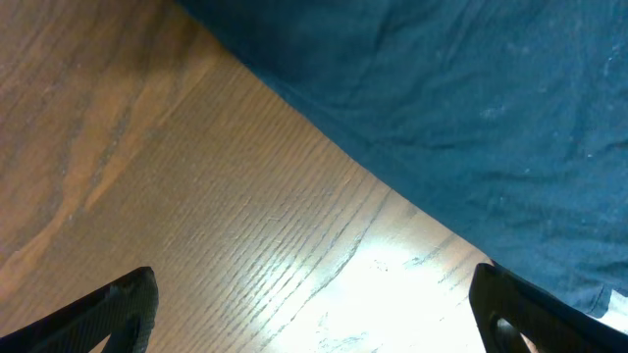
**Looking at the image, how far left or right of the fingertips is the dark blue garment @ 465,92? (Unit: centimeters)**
right 10.2 centimeters

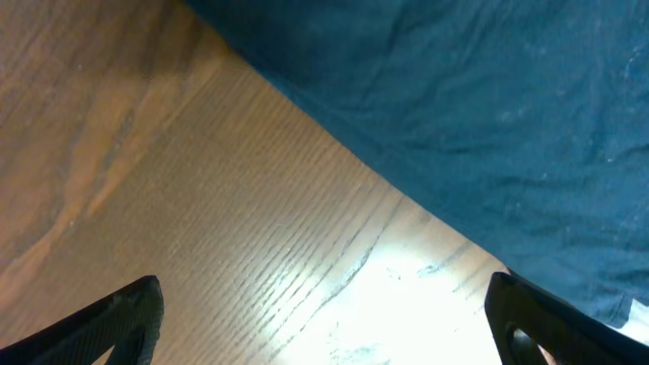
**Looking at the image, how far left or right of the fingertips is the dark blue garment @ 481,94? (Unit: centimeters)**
right 10.1 centimeters

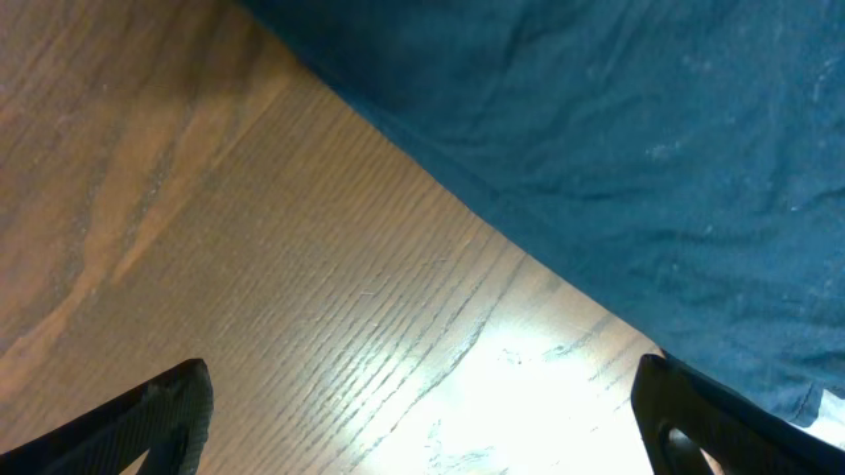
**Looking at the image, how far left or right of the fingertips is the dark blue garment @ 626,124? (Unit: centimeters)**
right 10.1 centimeters

